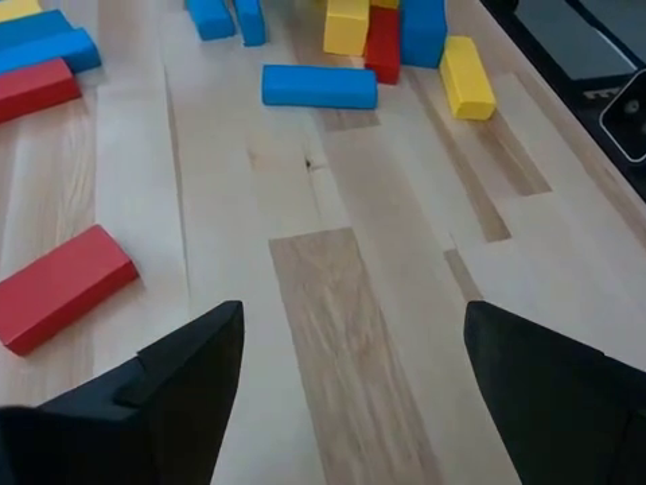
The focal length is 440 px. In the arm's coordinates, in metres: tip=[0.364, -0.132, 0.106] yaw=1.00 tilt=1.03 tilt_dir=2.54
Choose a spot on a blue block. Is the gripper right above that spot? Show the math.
Blue block: at (315, 86)
Spot straight below the gripper: (331, 433)
Error right in the image ~ -0.009 m
Error up in the image ~ 0.201 m
Image right, in the arm's axes = (cos(yaw), sin(yaw)) = (cos(1.00), sin(1.00)) = (0.540, 0.841)
Image up, in the arm's axes = (-sin(yaw), cos(yaw)) = (-0.841, 0.540)
Move = error right * image right + error up * image up = -0.009 * (0.540, 0.841) + 0.201 * (-0.841, 0.540) = (-0.174, 0.101) m
Goal = tip + move = (0.364, -0.132) + (-0.174, 0.101) = (0.190, -0.031) m
Length of the move = sqrt((-0.174)**2 + 0.101**2) = 0.201 m
Lined up (within 0.02 m)? 0.201 >= 0.02, so no
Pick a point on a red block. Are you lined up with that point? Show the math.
Red block: at (37, 302)
Spot straight below the gripper: (331, 433)
Error right in the image ~ -0.129 m
Error up in the image ~ 0.045 m
Image right, in the arm's axes = (cos(yaw), sin(yaw)) = (cos(1.00), sin(1.00)) = (0.540, 0.841)
Image up, in the arm's axes = (-sin(yaw), cos(yaw)) = (-0.841, 0.540)
Move = error right * image right + error up * image up = -0.129 * (0.540, 0.841) + 0.045 * (-0.841, 0.540) = (-0.108, -0.084) m
Goal = tip + move = (0.364, -0.132) + (-0.108, -0.084) = (0.256, -0.216) m
Length of the move = sqrt((-0.108)**2 + (-0.084)**2) = 0.137 m
Lined up (within 0.02 m)? 0.137 >= 0.02, so no
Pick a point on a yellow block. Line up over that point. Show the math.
Yellow block: at (462, 69)
Spot straight below the gripper: (331, 433)
Error right in the image ~ 0.093 m
Error up in the image ~ 0.229 m
Image right, in the arm's axes = (cos(yaw), sin(yaw)) = (cos(1.00), sin(1.00)) = (0.540, 0.841)
Image up, in the arm's axes = (-sin(yaw), cos(yaw)) = (-0.841, 0.540)
Move = error right * image right + error up * image up = 0.093 * (0.540, 0.841) + 0.229 * (-0.841, 0.540) = (-0.142, 0.202) m
Goal = tip + move = (0.364, -0.132) + (-0.142, 0.202) = (0.222, 0.070) m
Length of the move = sqrt((-0.142)**2 + 0.202**2) = 0.247 m
Lined up before moving (within 0.02 m)? 0.247 >= 0.02, so no
